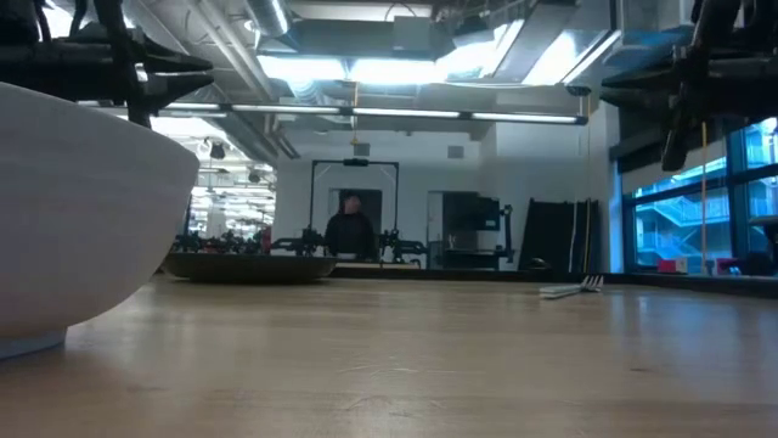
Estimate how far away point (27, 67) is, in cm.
37.4
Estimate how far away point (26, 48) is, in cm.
37.6
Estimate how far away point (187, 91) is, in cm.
46.1
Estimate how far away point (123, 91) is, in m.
0.443
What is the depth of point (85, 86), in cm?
40.1
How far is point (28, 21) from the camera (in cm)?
39.2
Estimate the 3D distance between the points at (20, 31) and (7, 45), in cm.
3.0
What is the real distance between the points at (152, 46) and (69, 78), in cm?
8.7
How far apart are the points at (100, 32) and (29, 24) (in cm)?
5.9
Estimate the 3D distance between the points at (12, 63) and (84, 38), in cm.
7.1
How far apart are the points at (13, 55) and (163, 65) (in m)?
0.122
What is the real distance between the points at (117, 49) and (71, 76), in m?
0.051
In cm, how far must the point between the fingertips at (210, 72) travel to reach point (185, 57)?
3.1
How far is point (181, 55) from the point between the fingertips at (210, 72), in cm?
3.4
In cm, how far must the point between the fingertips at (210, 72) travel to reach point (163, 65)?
5.8
